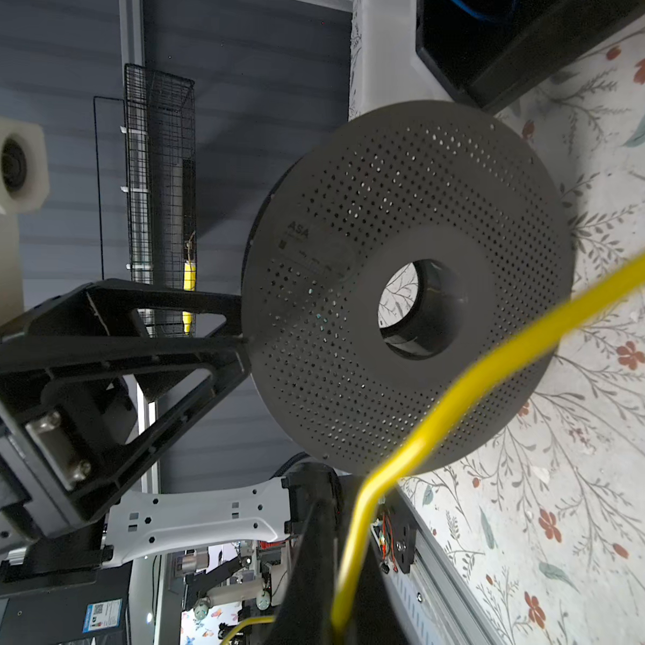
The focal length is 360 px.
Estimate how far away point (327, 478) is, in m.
0.48
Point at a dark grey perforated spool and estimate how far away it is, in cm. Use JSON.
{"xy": [423, 182], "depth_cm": 18.0}
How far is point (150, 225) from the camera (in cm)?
64.8
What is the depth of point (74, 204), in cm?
62.1
